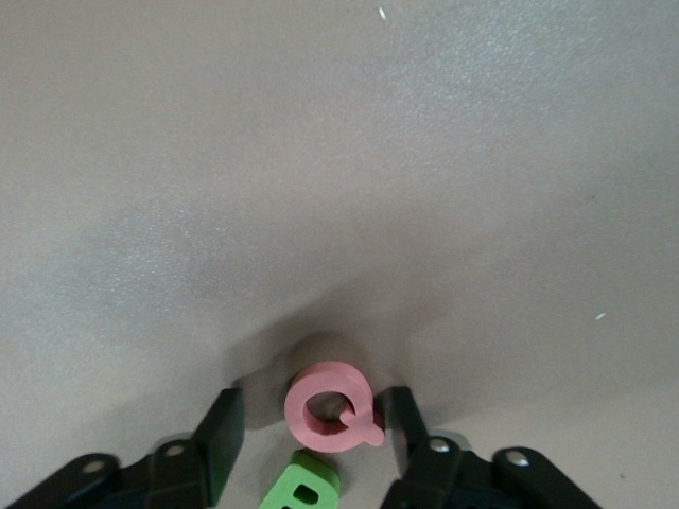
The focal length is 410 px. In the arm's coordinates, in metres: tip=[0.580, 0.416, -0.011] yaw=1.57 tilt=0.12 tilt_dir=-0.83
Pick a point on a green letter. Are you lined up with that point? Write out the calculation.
Green letter: at (299, 486)
Going straight down, the gripper lands at: (314, 405)
Error right in the picture ≈ -0.005 m
Error up in the picture ≈ -0.029 m
Picture right, in the arm's axes = (cos(yaw), sin(yaw)) = (cos(1.57), sin(1.57)) = (0.001, 1.000)
Picture up, in the arm's axes = (-sin(yaw), cos(yaw)) = (-1.000, 0.001)
Move = error right × picture right + error up × picture up = -0.005 × (0.001, 1.000) + (-0.029) × (-1.000, 0.001) = (0.029, -0.005) m
New position = tip + move = (0.580, 0.416) + (0.029, -0.005) = (0.609, 0.411) m
Distance to move = √(0.029² + (-0.005)²) = 0.029 m
Lined up (within 0.02 m)? 0.029 ≥ 0.02, so no
